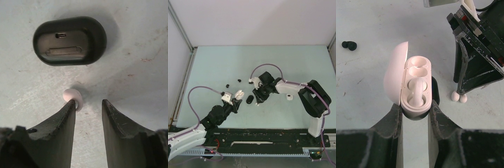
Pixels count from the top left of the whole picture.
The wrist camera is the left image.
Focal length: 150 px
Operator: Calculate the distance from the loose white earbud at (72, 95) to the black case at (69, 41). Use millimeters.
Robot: 58 mm.
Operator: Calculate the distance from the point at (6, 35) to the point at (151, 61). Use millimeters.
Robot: 151 mm.
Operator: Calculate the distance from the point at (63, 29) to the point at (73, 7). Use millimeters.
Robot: 28 mm.
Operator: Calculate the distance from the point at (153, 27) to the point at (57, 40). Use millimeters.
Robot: 78 mm.
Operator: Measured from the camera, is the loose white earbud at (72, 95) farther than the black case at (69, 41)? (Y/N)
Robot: Y.
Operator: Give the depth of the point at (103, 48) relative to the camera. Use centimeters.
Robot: 12.1 cm.
